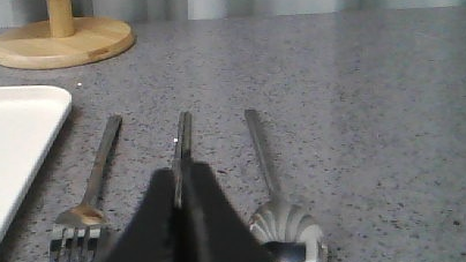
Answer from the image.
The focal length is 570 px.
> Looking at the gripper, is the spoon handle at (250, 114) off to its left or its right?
right
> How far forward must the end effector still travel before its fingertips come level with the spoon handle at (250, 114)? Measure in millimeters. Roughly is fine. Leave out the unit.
274
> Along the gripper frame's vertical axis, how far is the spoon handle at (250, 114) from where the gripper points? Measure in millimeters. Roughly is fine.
117 down
